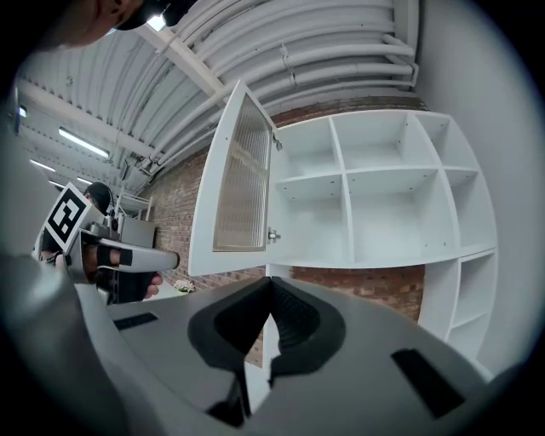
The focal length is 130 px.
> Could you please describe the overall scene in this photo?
A hand-held or wrist-mounted gripper is pointed at a white shelving unit with several empty compartments and an open door with a ribbed, see-through panel. The room has brick walls and a pale ceiling with exposed pipes and bright strip lights. At the left, a person is partly visible near another device with a black-and-white square marker on it.
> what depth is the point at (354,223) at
Approximately 56.6 cm.
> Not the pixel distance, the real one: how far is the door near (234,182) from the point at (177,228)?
About 148.2 cm, straight-line.
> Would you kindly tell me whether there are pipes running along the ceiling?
Yes, there are.
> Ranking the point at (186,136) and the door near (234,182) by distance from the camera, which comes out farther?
The point at (186,136) lies farther out.
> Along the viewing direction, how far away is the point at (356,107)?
I'd estimate 74.4 cm.
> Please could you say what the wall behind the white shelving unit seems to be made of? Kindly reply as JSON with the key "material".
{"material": "brick"}
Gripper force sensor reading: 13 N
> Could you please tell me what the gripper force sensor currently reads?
13 N
